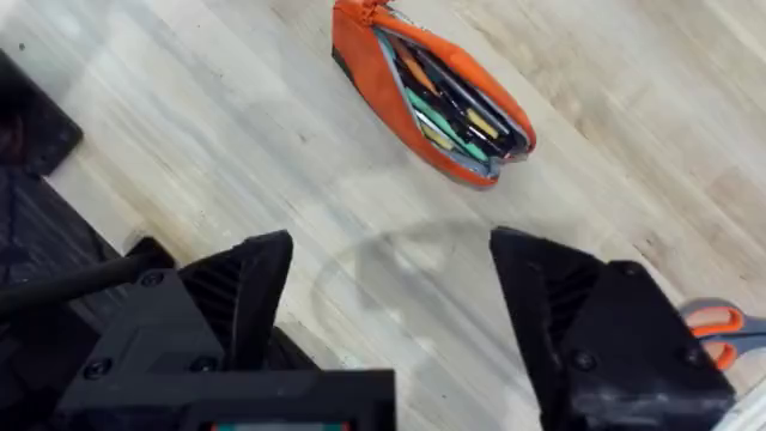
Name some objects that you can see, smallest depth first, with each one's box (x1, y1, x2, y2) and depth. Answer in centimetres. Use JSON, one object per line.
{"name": "orange pencil case", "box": [333, 0, 536, 187], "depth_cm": 40.2}
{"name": "green pen", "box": [405, 87, 488, 162], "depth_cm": 41.4}
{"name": "orange-handled scissors", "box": [680, 298, 766, 370], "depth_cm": 45.4}

